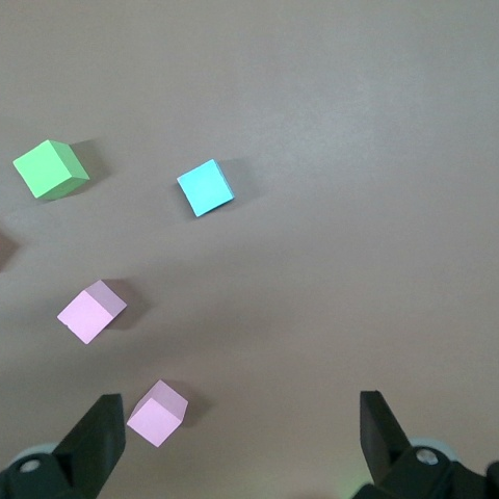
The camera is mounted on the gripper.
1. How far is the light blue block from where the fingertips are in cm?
43.3 centimetres
